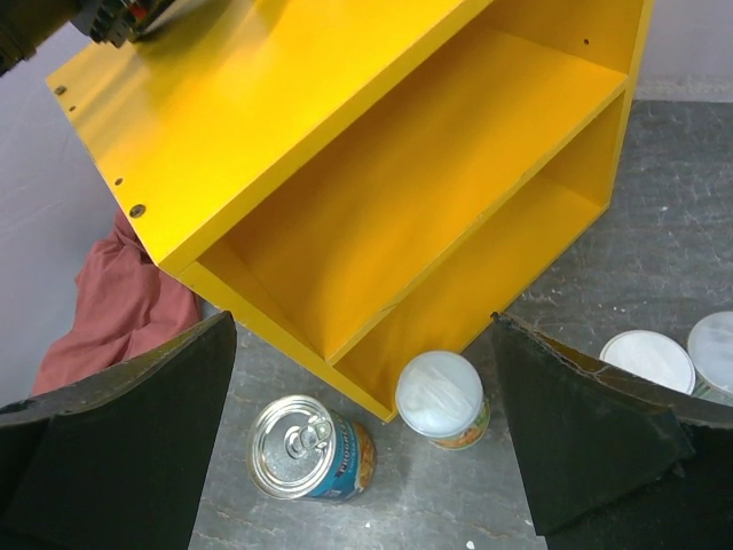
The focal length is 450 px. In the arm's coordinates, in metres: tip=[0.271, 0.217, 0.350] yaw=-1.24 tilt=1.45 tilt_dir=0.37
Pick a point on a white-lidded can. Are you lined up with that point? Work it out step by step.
White-lidded can: at (441, 400)
Where the gripper would land if lowered straight down: (481, 472)
Error right in the image ≈ -0.017 m
Error up in the image ≈ 0.046 m
Image right, in the arm's axes = (cos(yaw), sin(yaw)) = (cos(-1.24), sin(-1.24)) = (0.325, -0.946)
Image up, in the arm's axes = (-sin(yaw), cos(yaw)) = (0.946, 0.325)
Move = error right * image right + error up * image up = -0.017 * (0.325, -0.946) + 0.046 * (0.946, 0.325) = (0.038, 0.031) m
New position = tip + move = (0.271, 0.217) + (0.038, 0.031) = (0.309, 0.248) m
Length of the move = sqrt(0.038^2 + 0.031^2) = 0.049 m
Lined up (within 0.02 m)? 0.049 >= 0.02, so no
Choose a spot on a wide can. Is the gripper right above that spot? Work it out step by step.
Wide can: at (306, 453)
Where the gripper would land if lowered straight down: (481, 472)
Error right in the image ≈ -0.131 m
Error up in the image ≈ 0.008 m
Image right, in the arm's axes = (cos(yaw), sin(yaw)) = (cos(-1.24), sin(-1.24)) = (0.325, -0.946)
Image up, in the arm's axes = (-sin(yaw), cos(yaw)) = (0.946, 0.325)
Move = error right * image right + error up * image up = -0.131 * (0.325, -0.946) + 0.008 * (0.946, 0.325) = (-0.035, 0.127) m
New position = tip + move = (0.271, 0.217) + (-0.035, 0.127) = (0.236, 0.344) m
Length of the move = sqrt((-0.035)^2 + 0.127^2) = 0.132 m
Lined up (within 0.02 m)? 0.132 >= 0.02, so no
